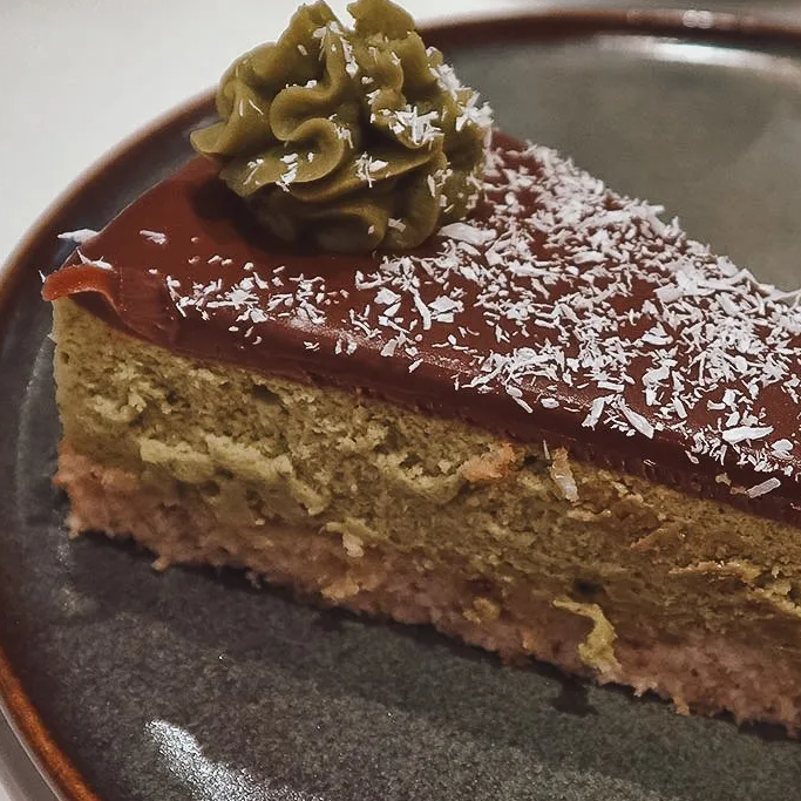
1. What distance separates the chocolate glaze topping from the camera (centimetres)?
17.7
